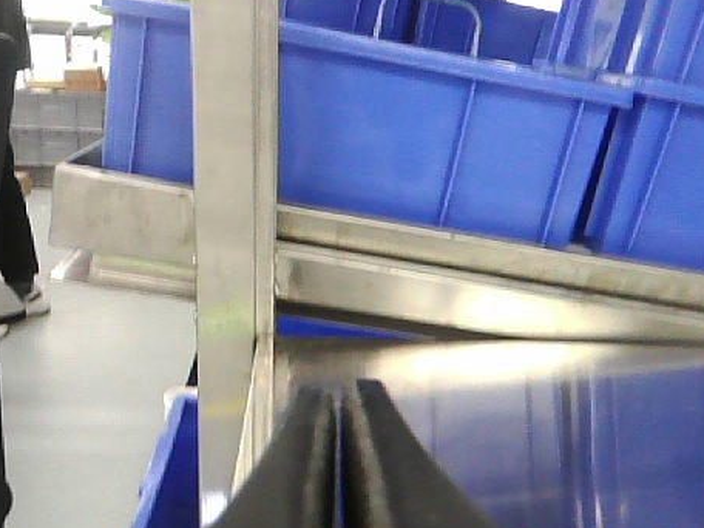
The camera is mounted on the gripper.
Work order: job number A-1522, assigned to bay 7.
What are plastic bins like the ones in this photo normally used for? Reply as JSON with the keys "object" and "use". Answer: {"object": "plastic bin", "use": "storing and carrying items"}
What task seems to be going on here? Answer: It isn't clear, but the gripper may be about to work around a metal rack or table that holds plastic bins.
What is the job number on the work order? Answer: A-1522
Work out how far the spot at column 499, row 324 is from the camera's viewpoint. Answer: 67.1 cm
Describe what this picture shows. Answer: Blue plastic bins sit on a shiny metal frame with an upright post, with a blurry dark gripper at the bottom and part of a person in dark trousers at the left edge.
